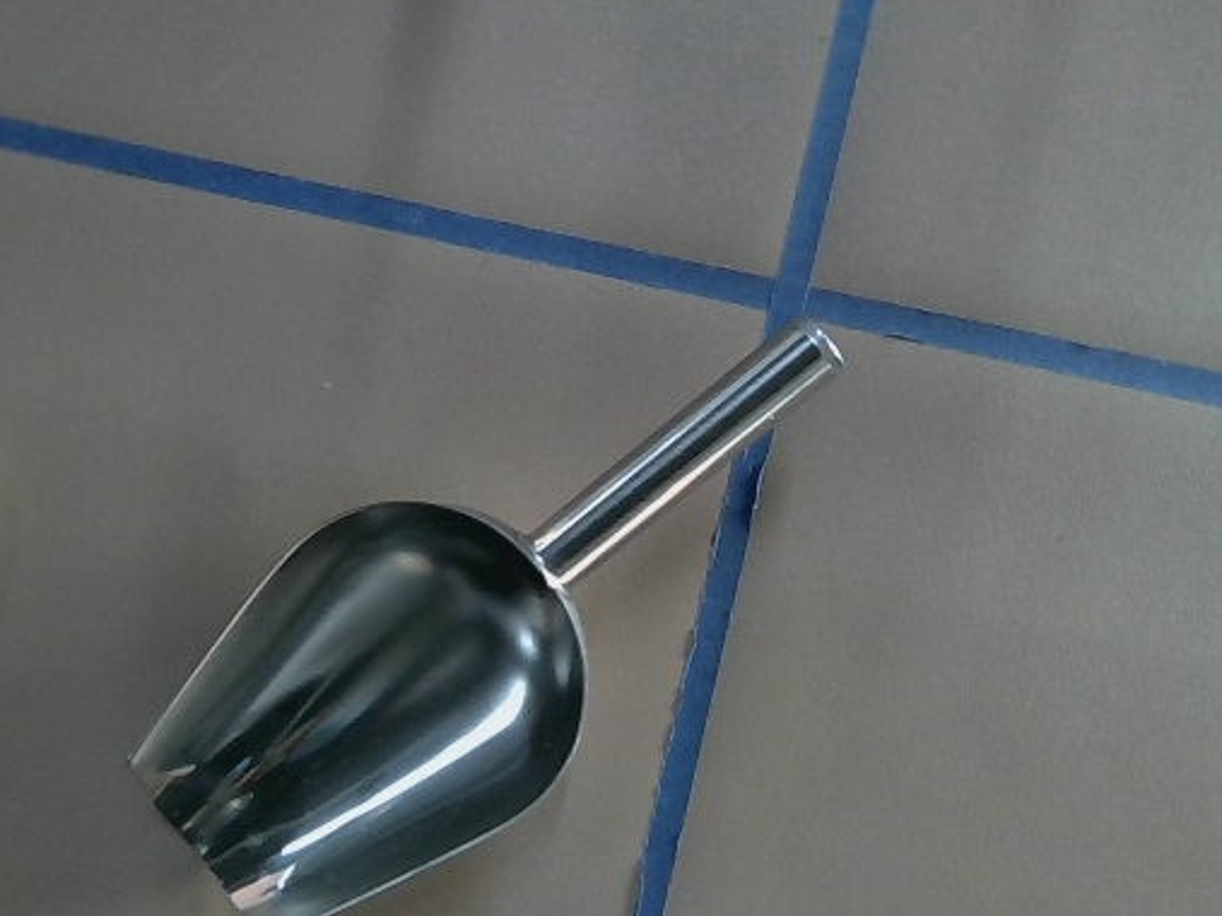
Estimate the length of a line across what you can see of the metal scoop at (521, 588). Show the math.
Physical size ≈ 23.7 cm
Endpoints: (195, 850), (829, 342)
Apparent size = √((829 - 195)² + (850 - 342)²) = 812 px
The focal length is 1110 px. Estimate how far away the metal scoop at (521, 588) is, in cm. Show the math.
Distance = focal length · physical size / apparent size = 1110 · 23.7 / 812 = 32.4 cm
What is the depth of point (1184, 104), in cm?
33.8
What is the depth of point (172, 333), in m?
0.35
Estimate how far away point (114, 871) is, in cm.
35.3
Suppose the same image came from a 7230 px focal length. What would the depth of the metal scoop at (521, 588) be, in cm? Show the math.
Distance = focal length · physical size / apparent size = 7230 · 23.7 / 812 = 211.0 cm
